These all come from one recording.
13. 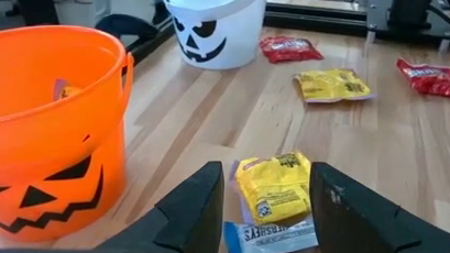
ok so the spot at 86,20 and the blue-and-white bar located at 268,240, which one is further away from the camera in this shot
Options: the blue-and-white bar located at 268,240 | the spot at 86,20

the spot at 86,20

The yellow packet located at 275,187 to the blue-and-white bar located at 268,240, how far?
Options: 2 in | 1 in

2 in

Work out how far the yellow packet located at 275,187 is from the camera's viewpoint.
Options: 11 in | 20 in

11 in

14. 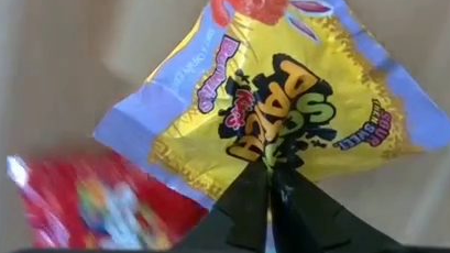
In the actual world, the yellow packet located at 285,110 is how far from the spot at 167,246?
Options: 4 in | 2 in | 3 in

3 in

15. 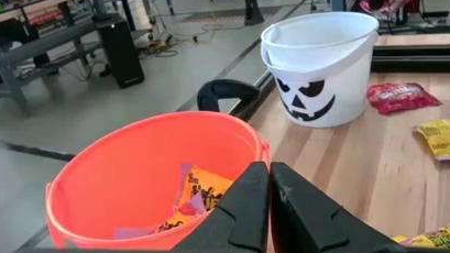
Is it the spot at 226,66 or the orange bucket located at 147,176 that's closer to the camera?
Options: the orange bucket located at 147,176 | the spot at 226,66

the orange bucket located at 147,176

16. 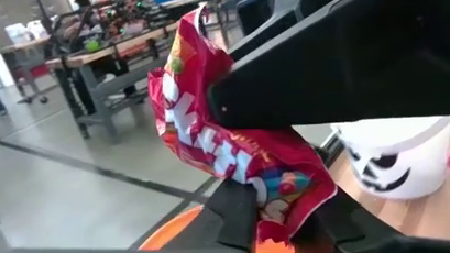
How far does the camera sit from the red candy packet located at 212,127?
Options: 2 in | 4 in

4 in

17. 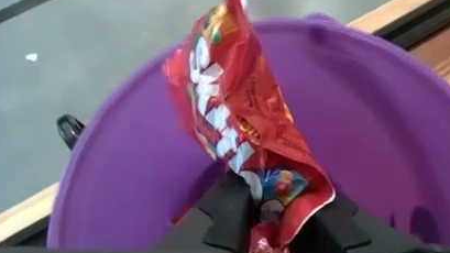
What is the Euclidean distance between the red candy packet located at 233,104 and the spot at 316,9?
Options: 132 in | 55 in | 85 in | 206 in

55 in

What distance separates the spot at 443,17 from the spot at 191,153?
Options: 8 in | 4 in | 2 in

8 in

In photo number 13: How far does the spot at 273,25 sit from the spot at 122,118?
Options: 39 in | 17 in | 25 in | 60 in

17 in

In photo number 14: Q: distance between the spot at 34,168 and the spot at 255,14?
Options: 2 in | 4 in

4 in

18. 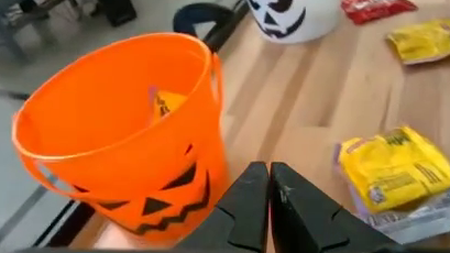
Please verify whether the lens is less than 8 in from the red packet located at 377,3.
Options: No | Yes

No

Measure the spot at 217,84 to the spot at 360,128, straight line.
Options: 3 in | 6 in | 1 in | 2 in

6 in

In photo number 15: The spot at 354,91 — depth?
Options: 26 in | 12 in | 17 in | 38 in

17 in

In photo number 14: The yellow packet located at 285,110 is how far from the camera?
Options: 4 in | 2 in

4 in

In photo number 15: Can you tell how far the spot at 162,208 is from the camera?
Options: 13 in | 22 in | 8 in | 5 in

13 in

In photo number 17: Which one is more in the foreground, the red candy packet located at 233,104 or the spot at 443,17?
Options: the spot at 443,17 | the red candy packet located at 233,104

the red candy packet located at 233,104

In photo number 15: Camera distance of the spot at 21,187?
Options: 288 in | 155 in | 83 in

83 in

